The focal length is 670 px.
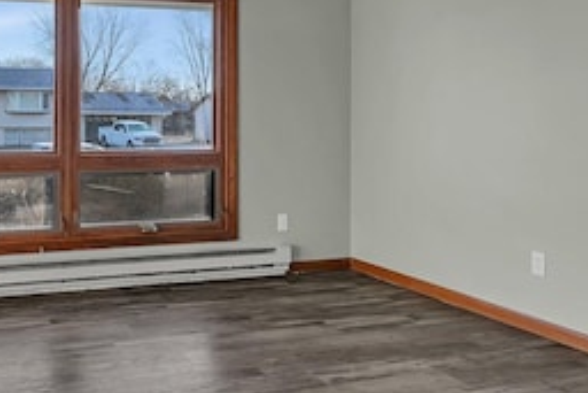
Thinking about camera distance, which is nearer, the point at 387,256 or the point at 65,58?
the point at 65,58

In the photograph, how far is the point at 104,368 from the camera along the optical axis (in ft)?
10.2

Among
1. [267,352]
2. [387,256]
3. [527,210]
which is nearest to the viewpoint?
[267,352]

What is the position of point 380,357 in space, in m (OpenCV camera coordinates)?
(0.38, 0.77, 3.58)

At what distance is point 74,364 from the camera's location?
311cm

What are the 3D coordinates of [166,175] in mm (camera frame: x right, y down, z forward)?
(-930, -149, 4772)

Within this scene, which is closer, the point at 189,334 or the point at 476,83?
the point at 189,334

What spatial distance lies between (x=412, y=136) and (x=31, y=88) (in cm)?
263

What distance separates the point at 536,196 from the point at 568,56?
782mm

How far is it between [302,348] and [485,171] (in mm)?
1650

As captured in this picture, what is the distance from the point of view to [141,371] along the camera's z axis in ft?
10.2

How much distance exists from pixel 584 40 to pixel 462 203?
1.23 metres

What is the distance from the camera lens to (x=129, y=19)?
4.50m

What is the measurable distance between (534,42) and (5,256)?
11.1 feet

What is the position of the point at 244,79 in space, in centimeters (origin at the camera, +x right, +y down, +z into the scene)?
(-38, -87, 491)

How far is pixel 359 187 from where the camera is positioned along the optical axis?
538 centimetres

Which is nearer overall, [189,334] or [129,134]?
[189,334]

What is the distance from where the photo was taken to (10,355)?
3.15 metres

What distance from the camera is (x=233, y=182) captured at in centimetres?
493

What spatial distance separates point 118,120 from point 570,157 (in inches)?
106

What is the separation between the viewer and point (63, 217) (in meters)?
4.34

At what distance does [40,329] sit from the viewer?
3.53 m

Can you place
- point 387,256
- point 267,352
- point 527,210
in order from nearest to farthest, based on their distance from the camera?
point 267,352 < point 527,210 < point 387,256
